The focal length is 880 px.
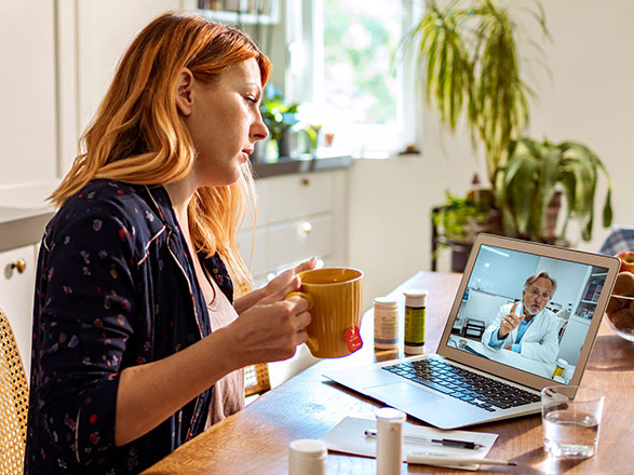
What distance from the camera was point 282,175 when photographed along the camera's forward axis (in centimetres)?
391

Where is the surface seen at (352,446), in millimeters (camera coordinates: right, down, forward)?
(44, 259, 1104)

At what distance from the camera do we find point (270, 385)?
1.80 metres

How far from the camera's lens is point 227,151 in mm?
1325

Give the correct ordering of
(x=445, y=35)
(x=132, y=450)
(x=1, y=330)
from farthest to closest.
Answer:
(x=445, y=35) > (x=1, y=330) > (x=132, y=450)

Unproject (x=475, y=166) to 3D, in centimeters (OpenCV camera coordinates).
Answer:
(77, -35, 432)

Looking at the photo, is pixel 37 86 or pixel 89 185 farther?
pixel 37 86

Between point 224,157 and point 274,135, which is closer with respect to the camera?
point 224,157

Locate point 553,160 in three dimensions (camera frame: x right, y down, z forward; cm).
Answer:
(90, -30, 338)

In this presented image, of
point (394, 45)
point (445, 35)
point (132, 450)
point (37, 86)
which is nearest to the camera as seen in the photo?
point (132, 450)

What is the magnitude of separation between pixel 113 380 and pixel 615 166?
11.6ft

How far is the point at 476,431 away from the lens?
119 centimetres

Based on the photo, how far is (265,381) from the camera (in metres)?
1.79

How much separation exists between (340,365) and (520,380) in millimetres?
300

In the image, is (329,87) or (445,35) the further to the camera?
(329,87)

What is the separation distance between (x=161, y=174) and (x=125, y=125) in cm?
10

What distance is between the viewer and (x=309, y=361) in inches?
68.8

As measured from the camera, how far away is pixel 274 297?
1.17 m

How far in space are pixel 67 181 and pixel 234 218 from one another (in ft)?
1.26

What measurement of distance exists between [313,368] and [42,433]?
46 centimetres

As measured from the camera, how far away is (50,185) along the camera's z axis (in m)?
2.91

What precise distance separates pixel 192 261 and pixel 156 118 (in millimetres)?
217

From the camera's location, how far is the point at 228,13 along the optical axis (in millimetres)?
4194
